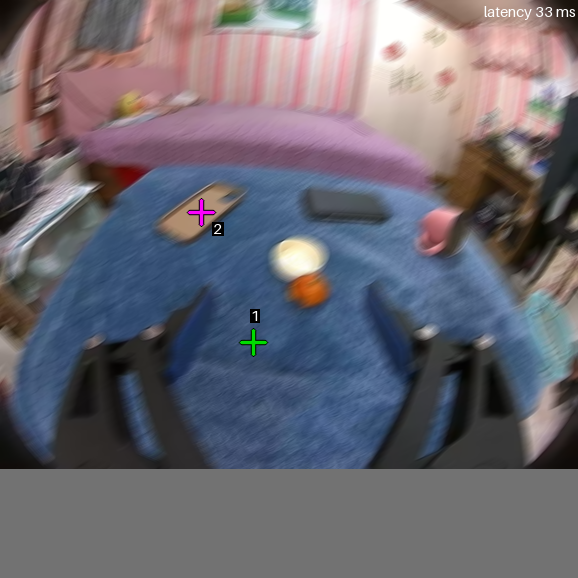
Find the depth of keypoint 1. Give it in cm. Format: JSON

{"result_cm": 18.2}

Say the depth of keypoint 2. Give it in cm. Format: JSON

{"result_cm": 32.5}

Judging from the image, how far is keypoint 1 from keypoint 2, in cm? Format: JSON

{"result_cm": 21.8}

